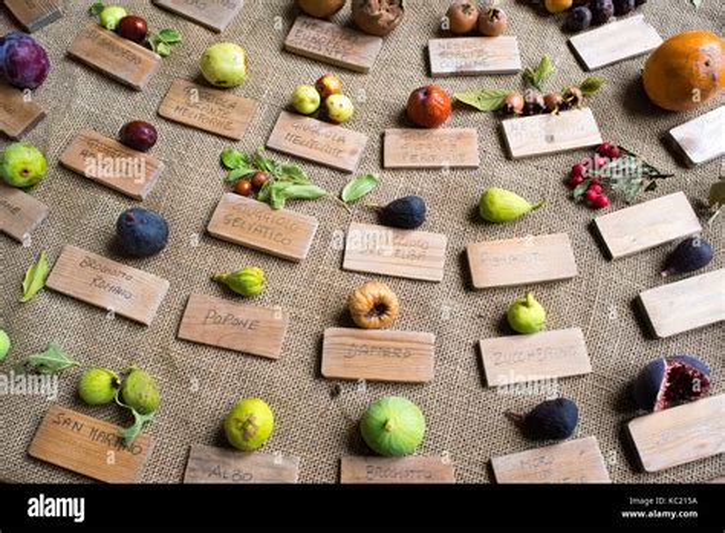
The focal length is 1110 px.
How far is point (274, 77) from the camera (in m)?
1.115
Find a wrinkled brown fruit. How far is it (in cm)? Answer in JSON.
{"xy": [373, 305], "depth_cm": 98.0}
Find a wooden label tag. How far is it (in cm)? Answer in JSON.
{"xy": [89, 446], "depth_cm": 94.1}
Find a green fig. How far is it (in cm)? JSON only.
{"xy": [503, 206], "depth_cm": 102.7}
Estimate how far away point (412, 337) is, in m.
0.983
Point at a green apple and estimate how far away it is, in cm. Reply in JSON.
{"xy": [225, 65], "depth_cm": 107.8}
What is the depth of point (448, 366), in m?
0.983
